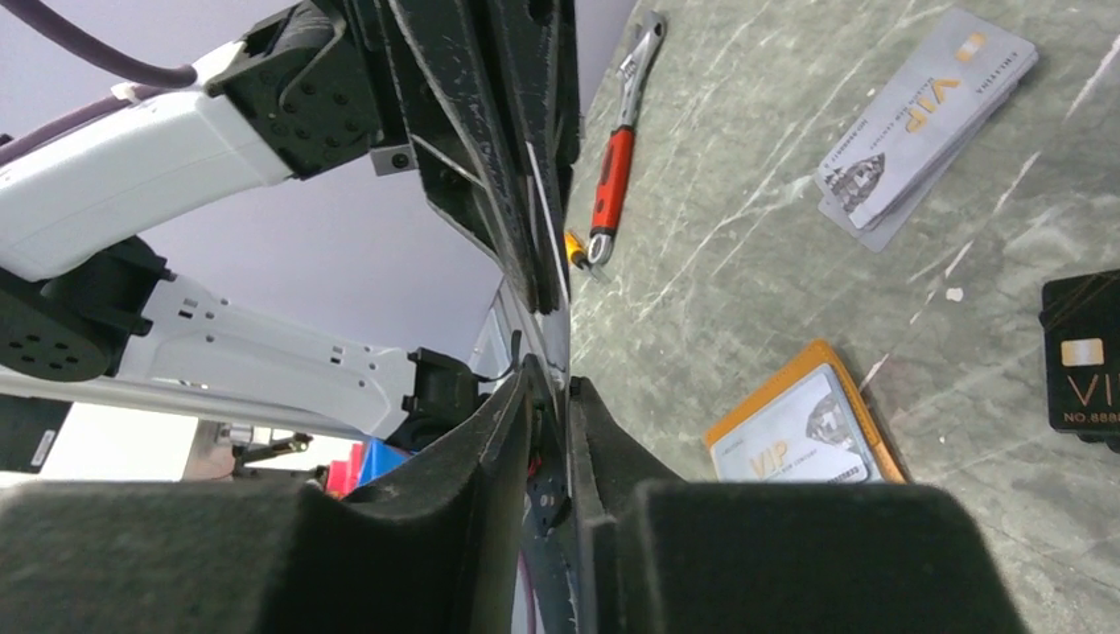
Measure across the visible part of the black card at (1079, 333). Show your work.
Actual size ≈ 5.5 cm
Edge pixels: (1079, 276), (1079, 435)
Size in pixels = 435 − 276 = 159 px
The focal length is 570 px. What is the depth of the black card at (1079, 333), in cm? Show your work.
Depth = focal length × actual size / size in pixels = 570 × 5.5 / 159 = 19.7 cm
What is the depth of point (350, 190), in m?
0.69
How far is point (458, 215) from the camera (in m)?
0.19
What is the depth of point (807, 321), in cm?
30.6
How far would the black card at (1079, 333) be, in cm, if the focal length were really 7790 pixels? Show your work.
Depth = focal length × actual size / size in pixels = 7790 × 5.5 / 159 = 269.5 cm
